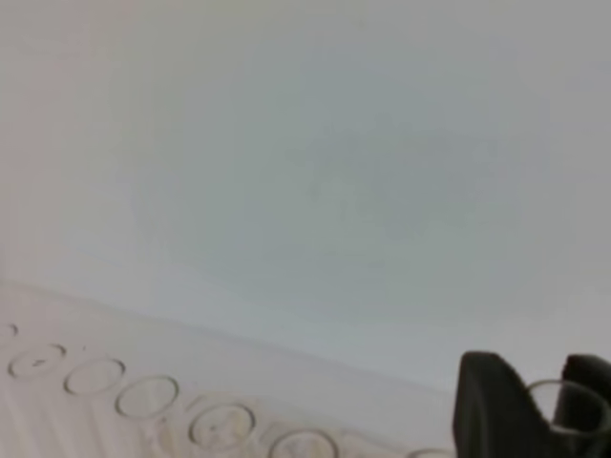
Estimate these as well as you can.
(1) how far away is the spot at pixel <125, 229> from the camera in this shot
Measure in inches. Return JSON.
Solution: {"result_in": 17.1}
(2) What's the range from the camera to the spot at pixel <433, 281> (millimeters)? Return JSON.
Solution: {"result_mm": 355}
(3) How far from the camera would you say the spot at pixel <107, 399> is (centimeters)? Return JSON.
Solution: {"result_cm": 34.9}
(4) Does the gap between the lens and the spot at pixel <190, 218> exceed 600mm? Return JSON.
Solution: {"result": false}
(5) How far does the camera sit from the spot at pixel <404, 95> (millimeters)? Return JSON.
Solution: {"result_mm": 318}
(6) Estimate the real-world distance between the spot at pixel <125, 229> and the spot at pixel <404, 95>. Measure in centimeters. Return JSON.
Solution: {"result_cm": 23.0}
